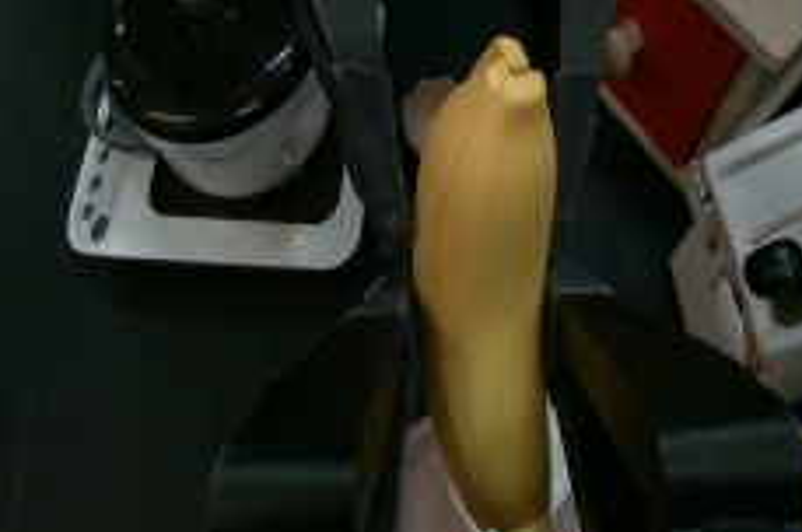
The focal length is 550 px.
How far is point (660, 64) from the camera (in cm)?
30.8
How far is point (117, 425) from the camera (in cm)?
29.4
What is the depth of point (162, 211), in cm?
30.7
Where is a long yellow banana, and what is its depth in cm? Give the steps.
Position in the image: (499, 390)
Edges: (422, 311), (537, 311)
Apparent size = 537 - 422 = 115 px
Real size ~ 2.5 cm
Distance = focal length * real size / apparent size = 550 * 2.5 / 115 = 12.0 cm
